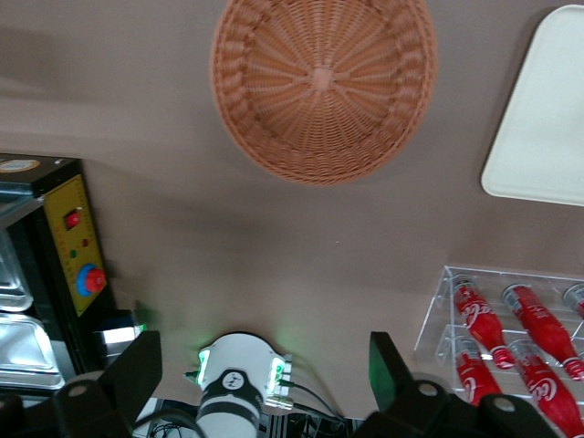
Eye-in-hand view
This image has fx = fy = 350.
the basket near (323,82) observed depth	0.508 metres.
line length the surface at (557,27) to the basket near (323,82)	0.312 metres.
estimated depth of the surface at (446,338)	0.656 metres.
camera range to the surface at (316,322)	0.730 metres.
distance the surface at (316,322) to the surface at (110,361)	0.413 metres.
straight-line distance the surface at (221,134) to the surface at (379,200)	0.280 metres.
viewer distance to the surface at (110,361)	0.691 metres.
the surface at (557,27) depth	0.465 metres.
